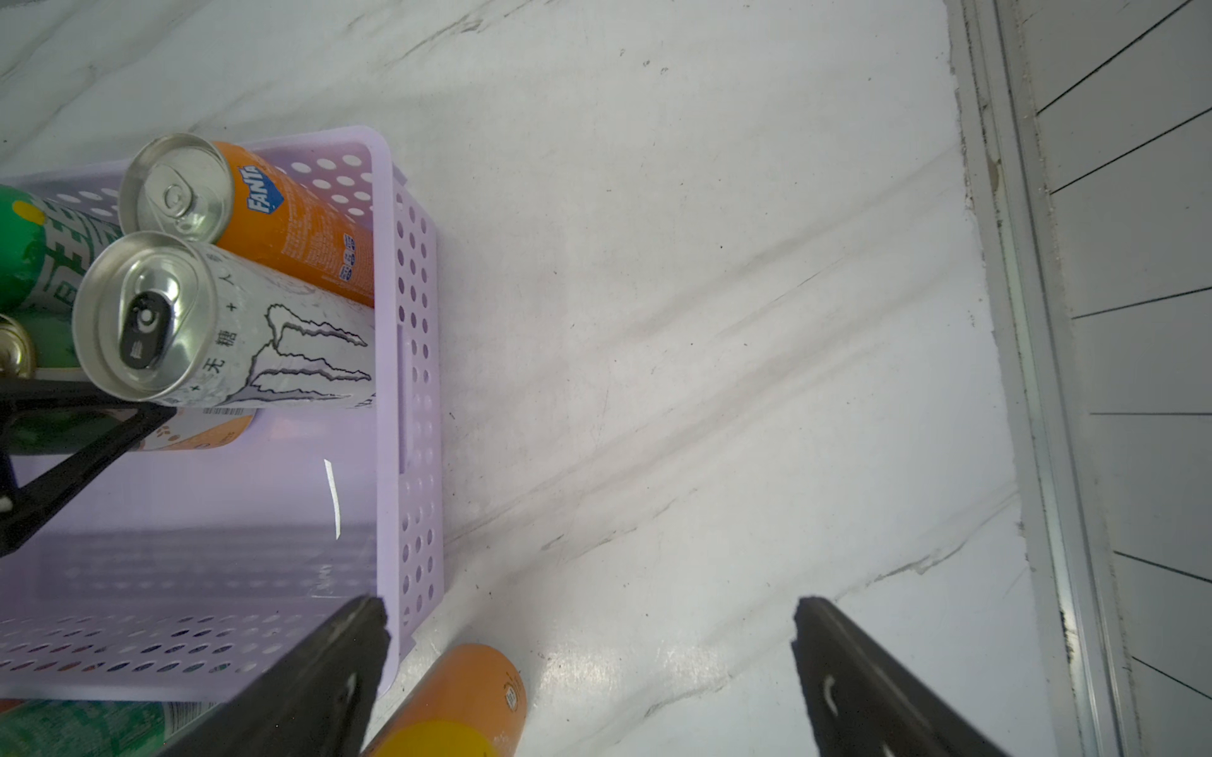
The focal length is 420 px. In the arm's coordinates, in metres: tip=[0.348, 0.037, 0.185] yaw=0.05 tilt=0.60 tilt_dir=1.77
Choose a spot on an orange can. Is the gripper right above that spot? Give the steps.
Orange can: pixel (461, 716)
Where the gripper would land: (619, 505)
Error right in the picture ~ -0.072 m
Error up in the picture ~ -0.083 m
Picture right, in the arm's axes = (cos(yaw), sin(yaw)) = (cos(0.05), sin(0.05)) = (0.999, 0.050)
Picture up, in the arm's axes = (-sin(yaw), cos(yaw)) = (-0.050, 0.999)
Move = error right * picture right + error up * picture up = -0.072 * (0.999, 0.050) + (-0.083) * (-0.050, 0.999) = (-0.068, -0.087) m
Target = tip + move = (0.348, 0.037) + (-0.068, -0.087) = (0.280, -0.050) m
Distance to move = sqrt((-0.068)**2 + (-0.087)**2) = 0.110 m
Lined up (within 0.02 m)? 0.110 >= 0.02, so no
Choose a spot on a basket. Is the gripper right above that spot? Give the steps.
Basket: pixel (208, 550)
Where the gripper would land: (619, 505)
Error right in the picture ~ -0.282 m
Error up in the picture ~ -0.036 m
Picture right, in the arm's axes = (cos(yaw), sin(yaw)) = (cos(0.05), sin(0.05)) = (0.999, 0.050)
Picture up, in the arm's axes = (-sin(yaw), cos(yaw)) = (-0.050, 0.999)
Move = error right * picture right + error up * picture up = -0.282 * (0.999, 0.050) + (-0.036) * (-0.050, 0.999) = (-0.280, -0.050) m
Target = tip + move = (0.348, 0.037) + (-0.280, -0.050) = (0.068, -0.013) m
Distance to move = sqrt((-0.280)**2 + (-0.050)**2) = 0.284 m
Lined up (within 0.02 m)? 0.284 >= 0.02, so no
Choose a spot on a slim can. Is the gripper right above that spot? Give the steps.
Slim can: pixel (196, 329)
Where the gripper would land: (619, 505)
Error right in the picture ~ -0.137 m
Error up in the picture ~ 0.071 m
Picture right, in the arm's axes = (cos(yaw), sin(yaw)) = (cos(0.05), sin(0.05)) = (0.999, 0.050)
Picture up, in the arm's axes = (-sin(yaw), cos(yaw)) = (-0.050, 0.999)
Move = error right * picture right + error up * picture up = -0.137 * (0.999, 0.050) + 0.071 * (-0.050, 0.999) = (-0.140, 0.064) m
Target = tip + move = (0.348, 0.037) + (-0.140, 0.064) = (0.208, 0.101) m
Distance to move = sqrt((-0.140)**2 + 0.064**2) = 0.154 m
Lined up (within 0.02 m)? 0.154 >= 0.02, so no
